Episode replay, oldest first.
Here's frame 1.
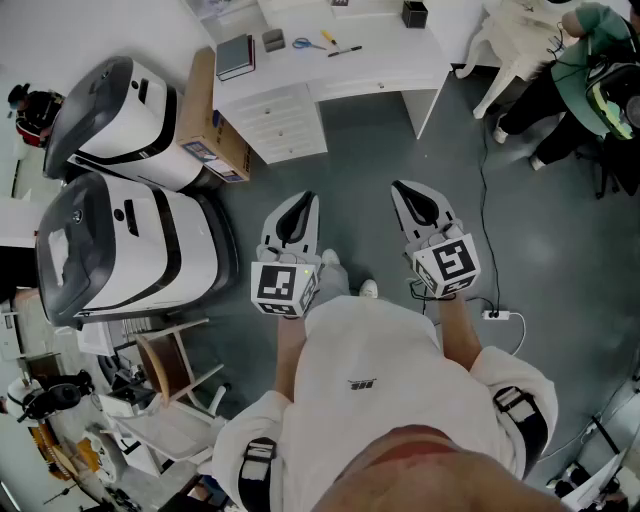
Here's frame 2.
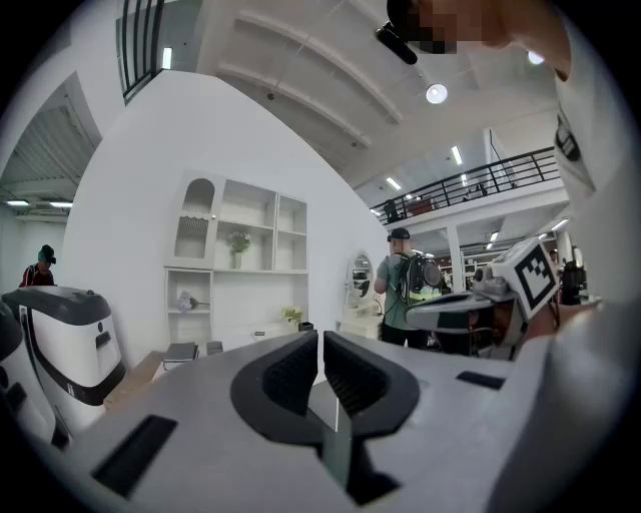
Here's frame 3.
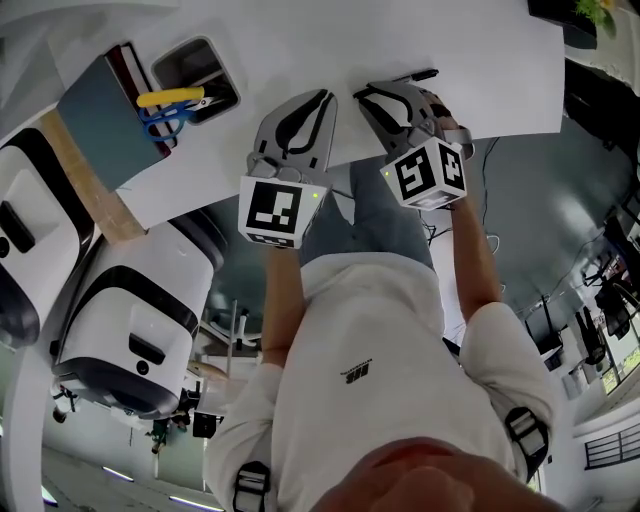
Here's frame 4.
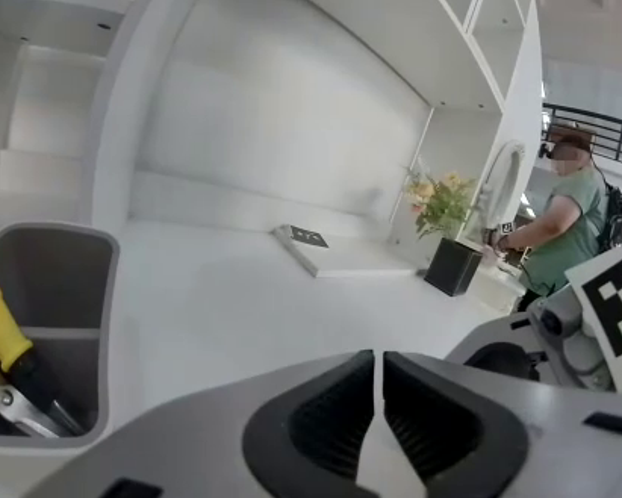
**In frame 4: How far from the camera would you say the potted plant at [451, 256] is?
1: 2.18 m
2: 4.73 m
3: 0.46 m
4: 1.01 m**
3

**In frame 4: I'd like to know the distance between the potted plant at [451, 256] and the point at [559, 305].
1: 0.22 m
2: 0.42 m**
2

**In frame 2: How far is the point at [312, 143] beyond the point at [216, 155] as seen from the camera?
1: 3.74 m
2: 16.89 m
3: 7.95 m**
1

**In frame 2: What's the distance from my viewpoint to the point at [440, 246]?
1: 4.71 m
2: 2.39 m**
1

